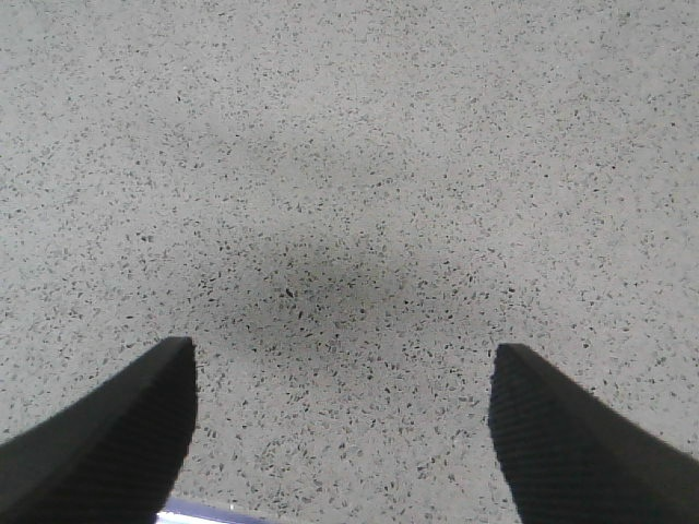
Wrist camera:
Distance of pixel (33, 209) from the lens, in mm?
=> ~300 millimeters
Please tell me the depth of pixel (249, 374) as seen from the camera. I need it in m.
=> ~0.269 meters
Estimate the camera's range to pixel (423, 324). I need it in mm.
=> ~280 millimeters
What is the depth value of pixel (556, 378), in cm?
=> ~9.8 centimeters
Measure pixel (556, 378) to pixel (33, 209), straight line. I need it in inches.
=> ~11.7 inches
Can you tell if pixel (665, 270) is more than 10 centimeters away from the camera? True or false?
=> True
